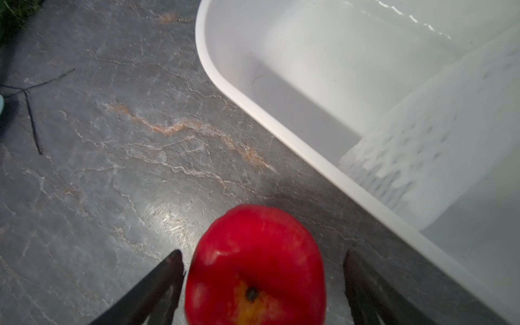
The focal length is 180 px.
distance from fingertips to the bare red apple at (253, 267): 1.7 centimetres
